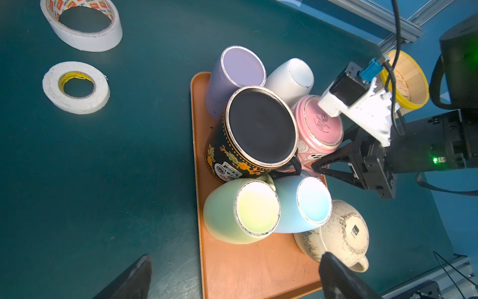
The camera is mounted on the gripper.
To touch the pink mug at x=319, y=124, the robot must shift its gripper 11.9 cm right, 2.6 cm up and 17.0 cm forward.
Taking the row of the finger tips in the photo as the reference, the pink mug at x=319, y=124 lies above it.
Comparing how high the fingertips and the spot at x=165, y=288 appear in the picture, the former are higher.
